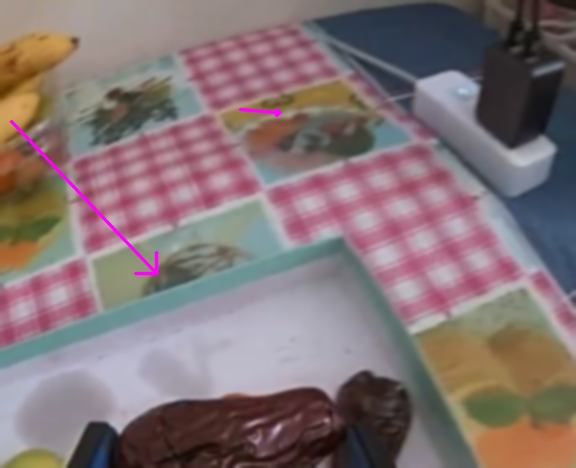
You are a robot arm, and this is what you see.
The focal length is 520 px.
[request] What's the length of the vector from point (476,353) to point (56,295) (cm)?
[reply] Roughly 24.9 cm in a straight line.
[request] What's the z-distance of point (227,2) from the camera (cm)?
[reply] I'd say 49.0 cm.
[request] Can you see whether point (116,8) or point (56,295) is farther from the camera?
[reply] Point (116,8), it's more distant.
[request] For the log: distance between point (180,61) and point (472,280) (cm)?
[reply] Somewhere around 34.6 cm.
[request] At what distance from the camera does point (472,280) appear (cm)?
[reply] It's about 29.2 cm away.
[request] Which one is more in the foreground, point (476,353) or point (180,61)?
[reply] Closer: point (476,353)
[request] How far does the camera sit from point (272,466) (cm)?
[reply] Estimated at 10.2 cm.
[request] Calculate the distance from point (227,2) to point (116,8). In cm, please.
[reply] I get 11.2 cm.
